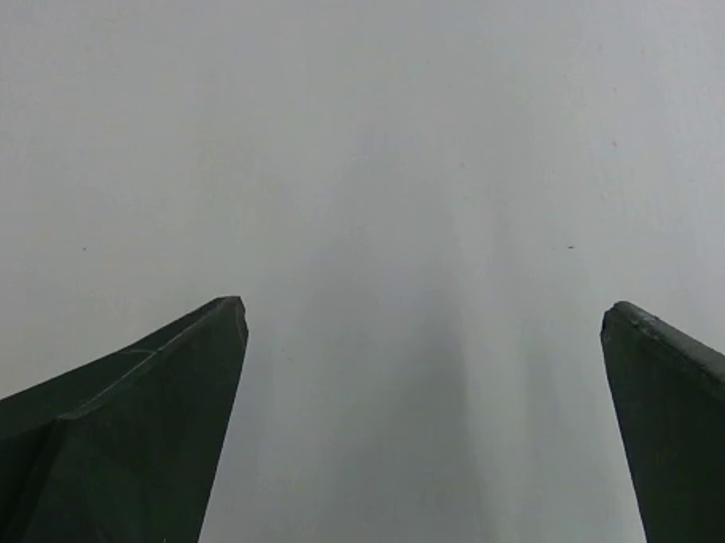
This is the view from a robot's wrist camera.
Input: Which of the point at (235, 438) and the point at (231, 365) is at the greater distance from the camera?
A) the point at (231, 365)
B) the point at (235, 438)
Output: B
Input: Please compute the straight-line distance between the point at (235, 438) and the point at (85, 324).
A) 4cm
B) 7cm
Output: B
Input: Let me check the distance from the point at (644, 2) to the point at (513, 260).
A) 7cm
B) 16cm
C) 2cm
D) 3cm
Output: B
